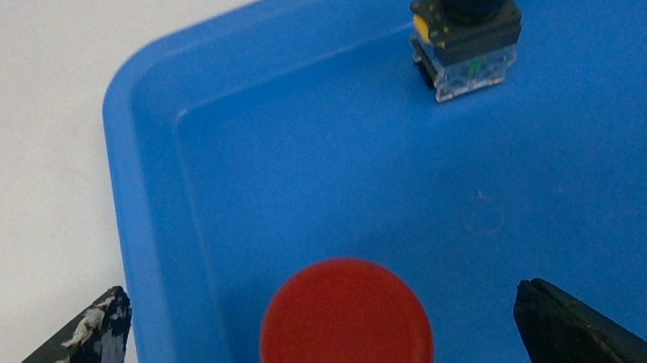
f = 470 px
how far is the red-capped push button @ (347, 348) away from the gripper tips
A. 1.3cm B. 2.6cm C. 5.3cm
A. 1.3cm
